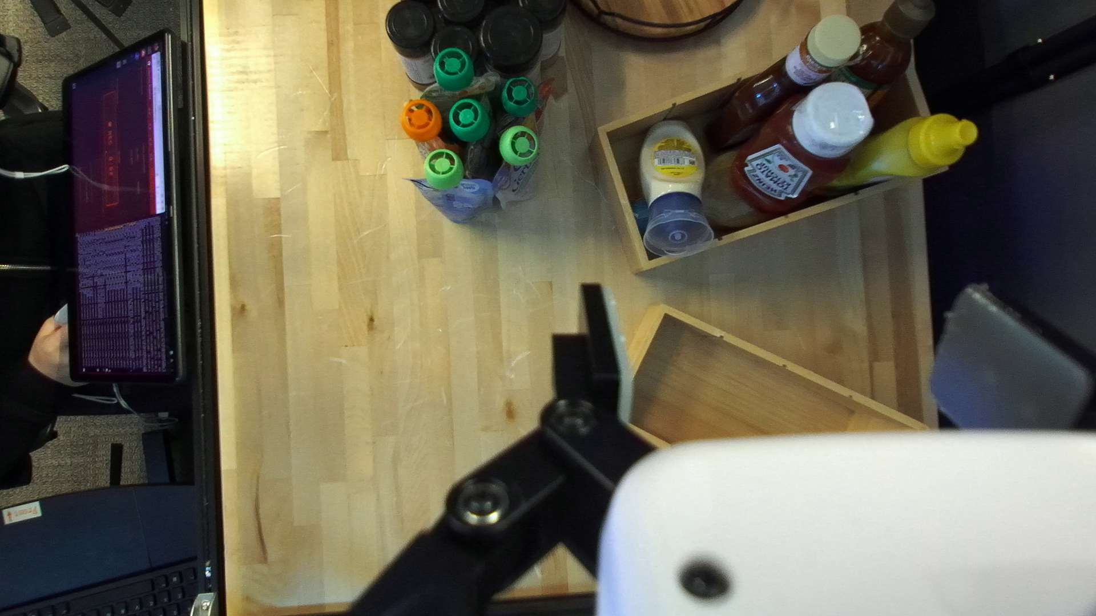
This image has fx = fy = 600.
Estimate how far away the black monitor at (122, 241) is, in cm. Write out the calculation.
Real span: about 35.3 cm
Opposite edges: (120, 54), (125, 381)
Span in the image = sqrt((125 - 120)^2 + (381 - 54)^2) = 327 px
Depth = focal length * real span / span in the image = 600 * 35.3 / 327 = 64.8 cm
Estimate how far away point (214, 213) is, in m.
0.629
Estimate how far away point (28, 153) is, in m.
0.747
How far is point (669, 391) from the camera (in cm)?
63.1
